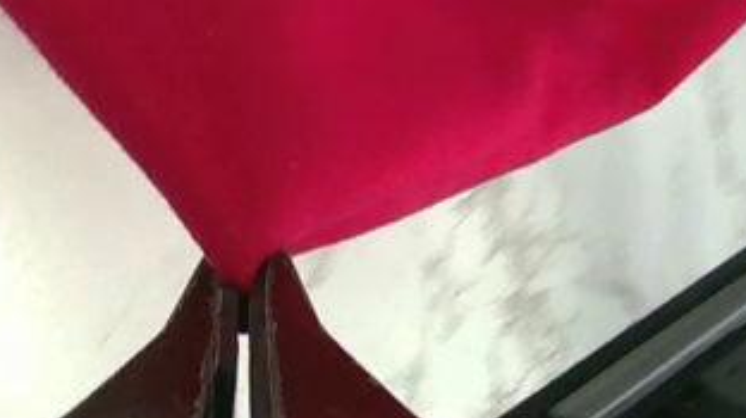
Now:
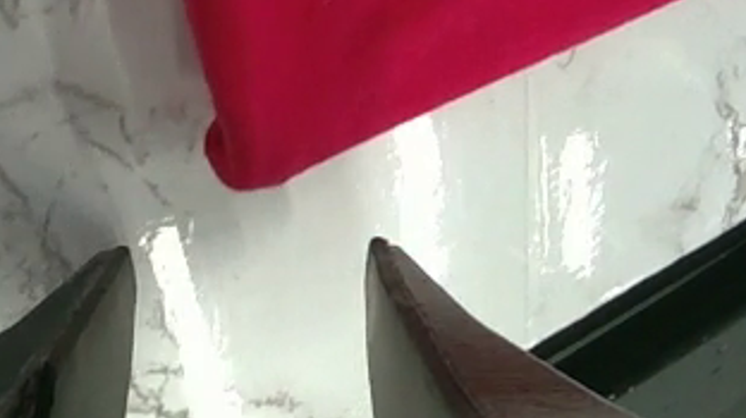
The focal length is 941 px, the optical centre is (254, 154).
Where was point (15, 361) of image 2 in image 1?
on the gripper
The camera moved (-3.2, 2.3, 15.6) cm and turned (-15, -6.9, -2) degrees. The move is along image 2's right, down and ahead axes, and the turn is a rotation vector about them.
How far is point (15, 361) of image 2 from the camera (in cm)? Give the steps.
Same point in image 1: it moves with the camera, so can't triangulate
Depth ≈ 9.6 cm
